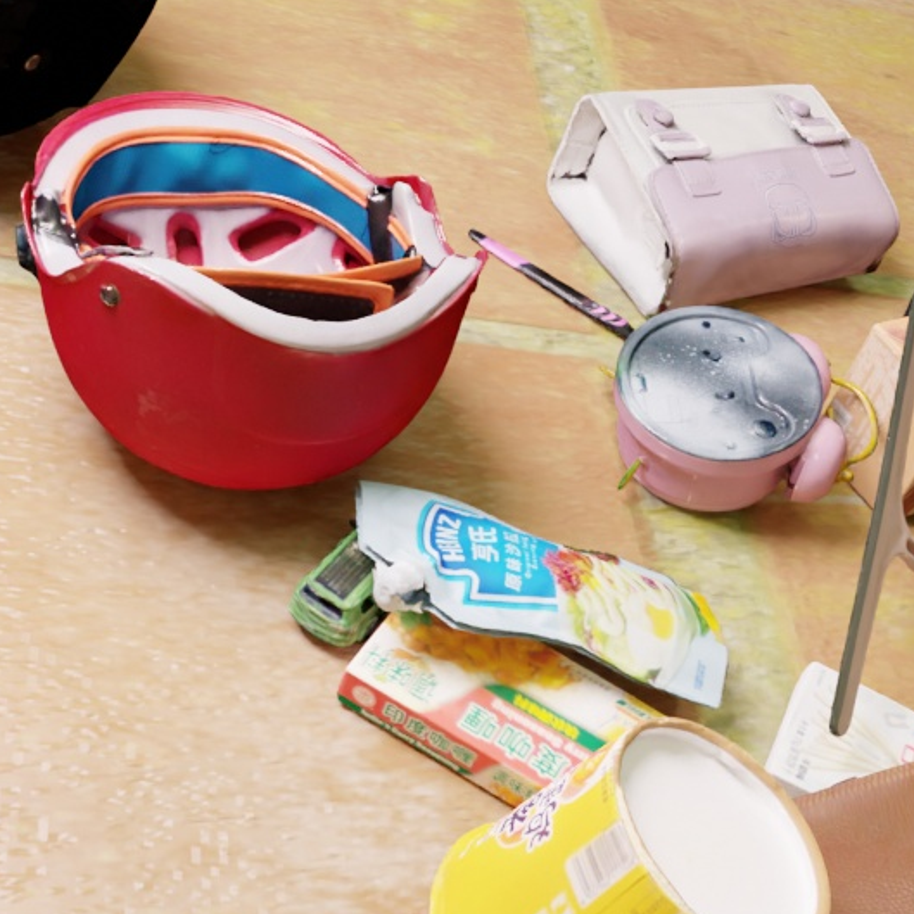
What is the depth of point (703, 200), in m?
0.99
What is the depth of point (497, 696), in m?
0.74
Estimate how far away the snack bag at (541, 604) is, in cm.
77.3
